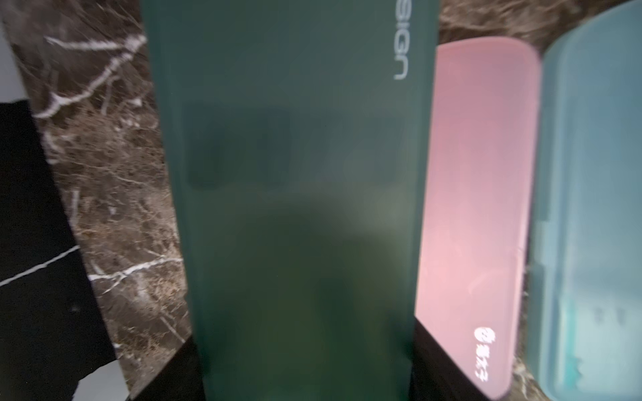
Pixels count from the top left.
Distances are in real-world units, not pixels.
Query: Between the point at (x=138, y=75) and the point at (x=142, y=228), what's the distance?
Result: About 128 mm, straight-line.
Query: Is the separation between the point at (x=567, y=44) and the camera under 70 mm?
Result: No
Query: Need depth of the point at (x=138, y=75) from the camera.
Result: 181 mm or so.
Query: Camera distance of the point at (x=142, y=228)?
Result: 216 mm.
Query: i need the depth for the point at (x=139, y=290)
Result: About 236 mm.
